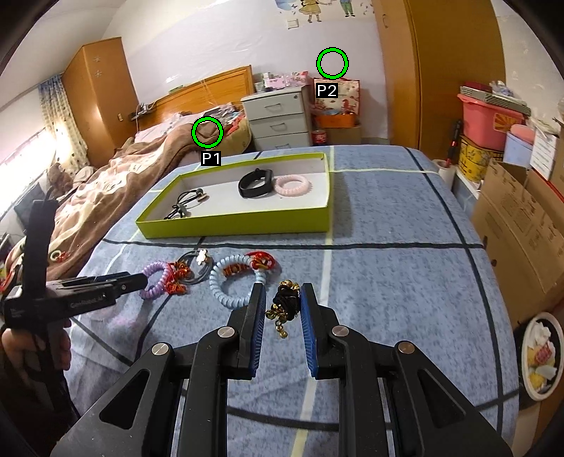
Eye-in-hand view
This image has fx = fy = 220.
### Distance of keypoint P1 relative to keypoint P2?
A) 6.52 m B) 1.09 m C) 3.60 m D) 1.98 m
B

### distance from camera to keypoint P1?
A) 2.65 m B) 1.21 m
B

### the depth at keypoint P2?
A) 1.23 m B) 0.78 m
A

